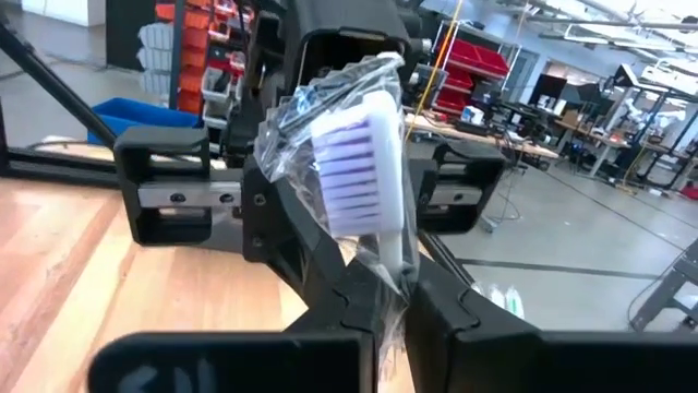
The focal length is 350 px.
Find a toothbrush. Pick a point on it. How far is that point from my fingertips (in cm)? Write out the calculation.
Where the fingertips would meet: pixel (384, 257), depth ≈ 10.9 cm
Toothbrush: pixel (357, 143), depth ≈ 8.8 cm
Forward = object depth − fingertip depth = 8.8 − 10.9 = -2.1 cm
Right of the fingertips ≈ -0.9 cm
Down from the fingertips ≈ -3.2 cm
Straight-line distance = √(forward² + right² + down²) = √((-2.1)² + (-0.9)² + (-3.2)²) = 3.9 cm
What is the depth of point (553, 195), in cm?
463.7
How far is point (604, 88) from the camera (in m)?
5.221
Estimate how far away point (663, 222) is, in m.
4.579
